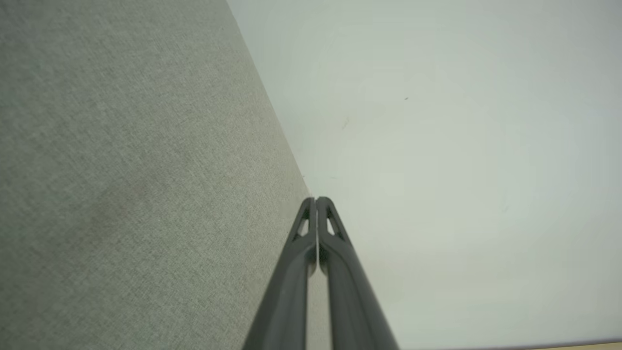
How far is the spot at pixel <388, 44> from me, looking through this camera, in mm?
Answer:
546
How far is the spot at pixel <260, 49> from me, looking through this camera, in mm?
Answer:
572
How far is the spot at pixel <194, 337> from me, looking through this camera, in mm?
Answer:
156
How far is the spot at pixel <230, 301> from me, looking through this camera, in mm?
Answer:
192
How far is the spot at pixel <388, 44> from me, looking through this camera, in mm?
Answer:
545
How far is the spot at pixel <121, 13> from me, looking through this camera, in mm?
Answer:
161
